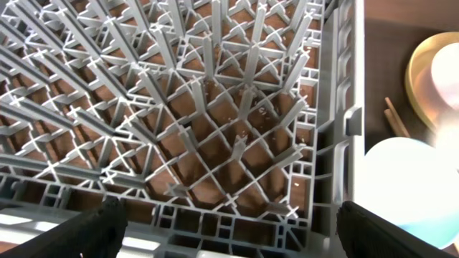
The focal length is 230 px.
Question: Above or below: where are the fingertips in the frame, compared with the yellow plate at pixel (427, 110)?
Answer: In the frame, the fingertips are below the yellow plate at pixel (427, 110).

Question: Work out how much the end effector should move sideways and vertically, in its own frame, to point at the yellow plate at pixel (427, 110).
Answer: Move the gripper 26.3 cm to the right and 4.1 cm down.

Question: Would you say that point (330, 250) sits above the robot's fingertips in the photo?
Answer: No.

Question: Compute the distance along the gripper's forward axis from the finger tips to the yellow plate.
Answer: I'd say 21.9 cm.

